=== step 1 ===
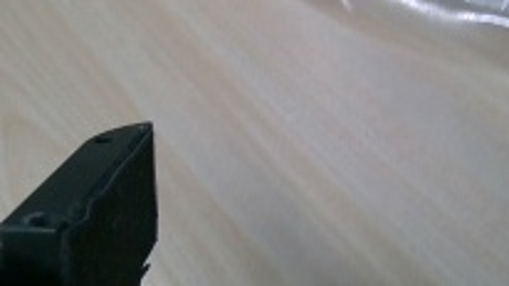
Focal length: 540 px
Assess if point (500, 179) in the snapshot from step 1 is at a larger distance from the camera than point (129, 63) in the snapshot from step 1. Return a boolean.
False
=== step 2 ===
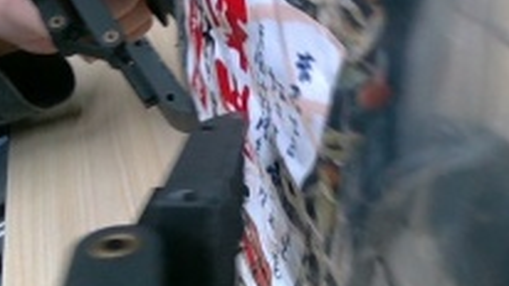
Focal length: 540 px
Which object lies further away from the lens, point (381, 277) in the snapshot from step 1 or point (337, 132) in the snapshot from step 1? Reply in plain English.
Probably point (337, 132) in the snapshot from step 1.
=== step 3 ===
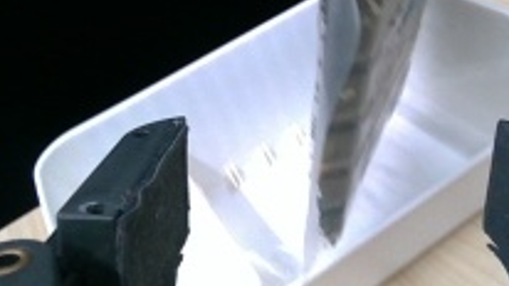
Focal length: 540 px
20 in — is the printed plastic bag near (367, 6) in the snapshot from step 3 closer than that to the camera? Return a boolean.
True
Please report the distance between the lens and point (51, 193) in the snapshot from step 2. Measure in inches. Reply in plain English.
Point (51, 193) in the snapshot from step 2 sits about 13.6 in away.
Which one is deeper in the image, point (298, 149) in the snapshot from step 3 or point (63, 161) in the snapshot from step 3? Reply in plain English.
Point (298, 149) in the snapshot from step 3 lies farther out.
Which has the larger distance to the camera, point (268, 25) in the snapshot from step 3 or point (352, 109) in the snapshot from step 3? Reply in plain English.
Point (268, 25) in the snapshot from step 3 is the farther one.
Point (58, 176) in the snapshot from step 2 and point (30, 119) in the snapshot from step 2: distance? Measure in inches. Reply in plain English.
3.3 in
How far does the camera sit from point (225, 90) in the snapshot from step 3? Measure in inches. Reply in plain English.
I'd estimate 13.9 in.
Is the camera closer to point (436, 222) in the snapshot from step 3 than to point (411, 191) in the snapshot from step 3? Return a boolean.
True
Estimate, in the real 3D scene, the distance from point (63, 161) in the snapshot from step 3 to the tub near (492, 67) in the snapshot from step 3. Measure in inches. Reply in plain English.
The distance is about 9.7 in.
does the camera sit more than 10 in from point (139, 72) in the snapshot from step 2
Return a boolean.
False
